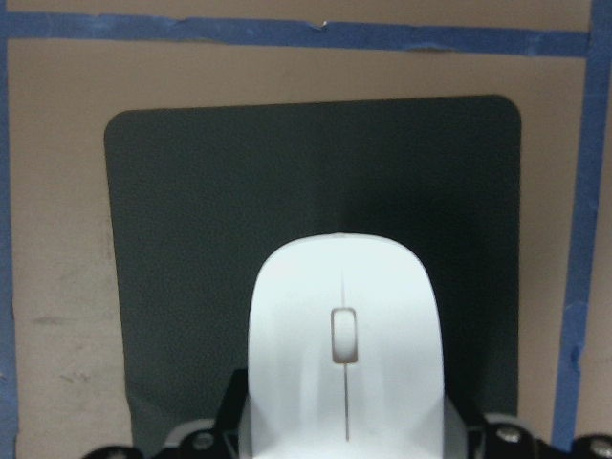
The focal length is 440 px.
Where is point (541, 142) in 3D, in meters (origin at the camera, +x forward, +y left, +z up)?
(0.176, -0.093, 0.035)

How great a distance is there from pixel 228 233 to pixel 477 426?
0.11 meters

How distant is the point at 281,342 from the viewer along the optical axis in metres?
0.13

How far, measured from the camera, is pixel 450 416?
0.428 feet

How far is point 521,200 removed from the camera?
17.8cm

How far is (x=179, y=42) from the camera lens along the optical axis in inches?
6.76

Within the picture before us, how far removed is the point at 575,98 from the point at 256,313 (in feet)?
0.49

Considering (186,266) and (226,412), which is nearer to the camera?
(226,412)

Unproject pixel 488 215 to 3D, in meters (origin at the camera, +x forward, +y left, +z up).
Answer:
(0.178, -0.073, 0.006)

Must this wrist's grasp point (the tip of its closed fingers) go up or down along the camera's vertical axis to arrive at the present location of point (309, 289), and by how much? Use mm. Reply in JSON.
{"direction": "up", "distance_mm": 41}

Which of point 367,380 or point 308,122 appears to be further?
point 308,122

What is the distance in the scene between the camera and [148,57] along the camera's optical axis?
0.17 m

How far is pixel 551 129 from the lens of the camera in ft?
0.57

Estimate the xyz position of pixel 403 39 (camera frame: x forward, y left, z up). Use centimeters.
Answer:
(17.1, -3.7, 7.4)

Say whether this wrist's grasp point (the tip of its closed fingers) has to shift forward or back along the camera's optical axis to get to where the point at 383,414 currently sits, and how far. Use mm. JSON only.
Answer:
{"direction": "back", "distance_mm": 32}

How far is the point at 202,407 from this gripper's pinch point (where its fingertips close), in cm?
6.5

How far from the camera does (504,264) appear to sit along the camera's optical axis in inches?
7.11

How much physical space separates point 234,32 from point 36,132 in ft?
0.29

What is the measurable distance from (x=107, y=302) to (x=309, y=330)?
10.0 cm

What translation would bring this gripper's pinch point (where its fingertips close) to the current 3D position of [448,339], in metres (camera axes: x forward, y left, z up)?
(0.023, -0.046, 0.013)

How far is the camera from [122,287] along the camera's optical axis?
182mm

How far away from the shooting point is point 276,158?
176 mm

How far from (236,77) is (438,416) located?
13.9 centimetres
